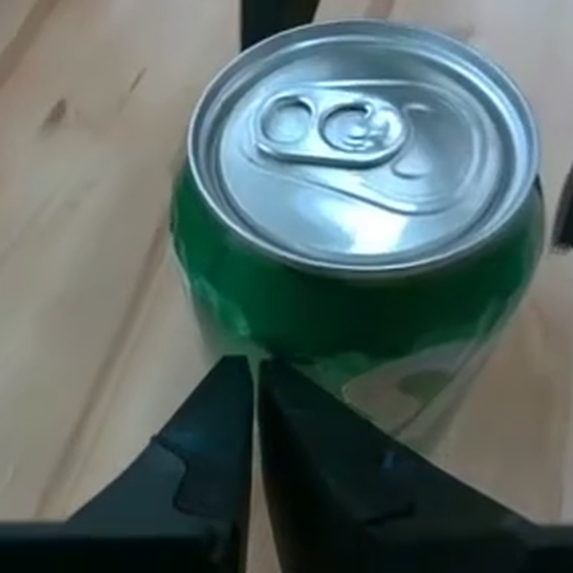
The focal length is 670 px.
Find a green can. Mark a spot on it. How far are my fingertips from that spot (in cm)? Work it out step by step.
Where the fingertips would meet: pixel (255, 386), depth: about 11.0 cm
Green can: pixel (359, 201), depth: about 9.9 cm
Ahead = object depth - fingertip depth = 9.9 - 11.0 = -1.1 cm
Right of the fingertips: about 1.4 cm
Down from the fingertips: about -2.9 cm
Straight-line distance = sqrt(ahead^2 + right^2 + down^2) = sqrt((-1.1)^2 + 1.4^2 + (-2.9)^2) = 3.4 cm
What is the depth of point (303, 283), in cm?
9.6
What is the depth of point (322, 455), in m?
0.072
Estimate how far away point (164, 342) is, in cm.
22.7
